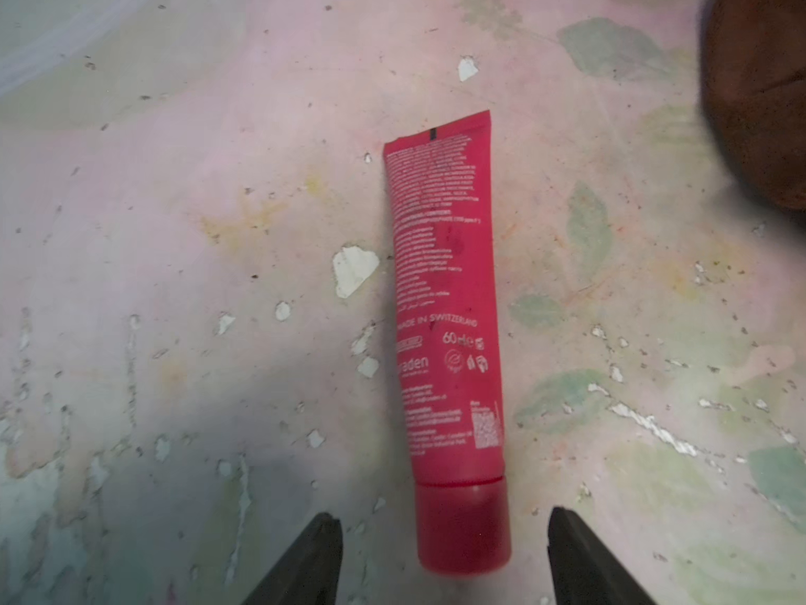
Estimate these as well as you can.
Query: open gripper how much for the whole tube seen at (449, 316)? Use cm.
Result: about 3.3 centimeters
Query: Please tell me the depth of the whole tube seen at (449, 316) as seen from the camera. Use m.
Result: about 0.108 meters
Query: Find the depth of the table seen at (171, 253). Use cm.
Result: about 14.1 centimeters
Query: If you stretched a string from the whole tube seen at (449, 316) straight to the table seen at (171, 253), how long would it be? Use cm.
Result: about 11.8 centimeters
